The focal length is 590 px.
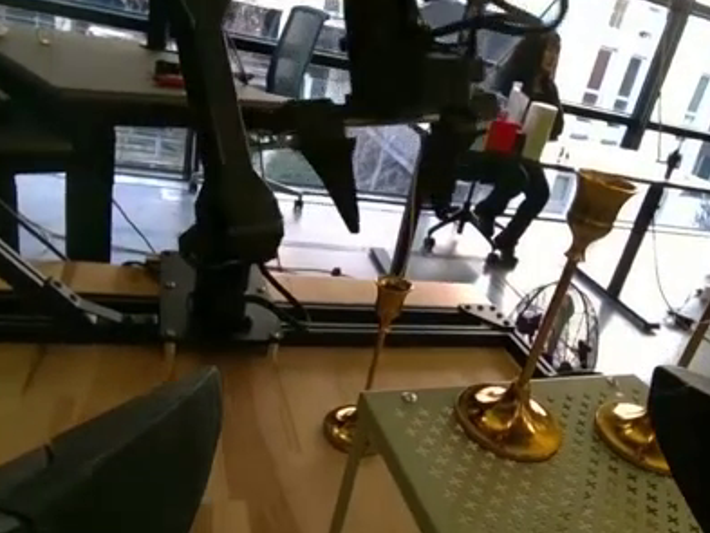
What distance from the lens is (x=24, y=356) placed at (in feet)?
1.88

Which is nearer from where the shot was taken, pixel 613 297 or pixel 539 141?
pixel 539 141

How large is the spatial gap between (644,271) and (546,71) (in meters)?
1.61

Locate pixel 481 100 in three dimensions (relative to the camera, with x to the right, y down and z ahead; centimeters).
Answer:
(10.0, -13.0, 45.7)

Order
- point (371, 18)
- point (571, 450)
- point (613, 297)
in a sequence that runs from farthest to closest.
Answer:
point (613, 297) > point (371, 18) > point (571, 450)

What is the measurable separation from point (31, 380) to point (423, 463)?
405mm

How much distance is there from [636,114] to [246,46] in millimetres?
2816

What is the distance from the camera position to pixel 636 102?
4137 millimetres

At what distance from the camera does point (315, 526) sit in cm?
44.8

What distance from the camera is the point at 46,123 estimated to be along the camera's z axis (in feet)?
3.39

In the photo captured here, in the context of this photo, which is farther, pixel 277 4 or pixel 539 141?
pixel 277 4

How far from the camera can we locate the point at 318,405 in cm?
58.5

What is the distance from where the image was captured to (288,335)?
0.68 m

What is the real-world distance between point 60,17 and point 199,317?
3281 mm

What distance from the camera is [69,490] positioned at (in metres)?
0.06

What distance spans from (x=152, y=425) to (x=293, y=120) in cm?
35.3

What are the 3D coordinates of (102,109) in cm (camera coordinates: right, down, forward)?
(-42.1, -26.2, 101.2)

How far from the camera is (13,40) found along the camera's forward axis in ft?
4.04

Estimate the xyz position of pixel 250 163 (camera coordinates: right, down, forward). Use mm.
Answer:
(-104, -103, 602)

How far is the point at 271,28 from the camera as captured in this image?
323.1 cm

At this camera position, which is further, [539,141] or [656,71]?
[656,71]

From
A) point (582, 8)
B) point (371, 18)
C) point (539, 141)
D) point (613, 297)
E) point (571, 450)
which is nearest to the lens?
point (571, 450)

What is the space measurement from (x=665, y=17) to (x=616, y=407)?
173.21 inches
